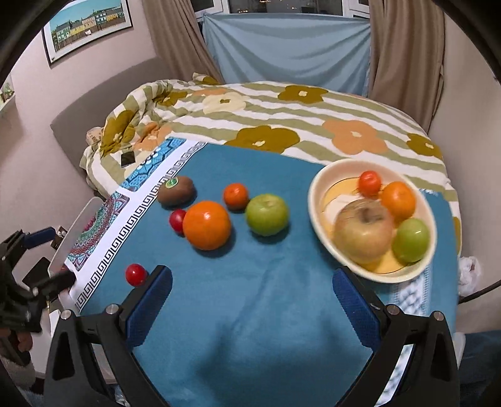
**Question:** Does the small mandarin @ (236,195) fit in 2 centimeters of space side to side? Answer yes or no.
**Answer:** No.

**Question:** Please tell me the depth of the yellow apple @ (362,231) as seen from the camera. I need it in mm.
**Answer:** 162 millimeters.

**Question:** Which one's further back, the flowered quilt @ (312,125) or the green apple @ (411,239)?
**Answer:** The flowered quilt.

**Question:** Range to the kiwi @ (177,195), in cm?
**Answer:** 28 centimeters.

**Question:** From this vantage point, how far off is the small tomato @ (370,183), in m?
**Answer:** 0.24 meters.

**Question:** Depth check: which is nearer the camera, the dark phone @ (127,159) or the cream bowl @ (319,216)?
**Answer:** The cream bowl.

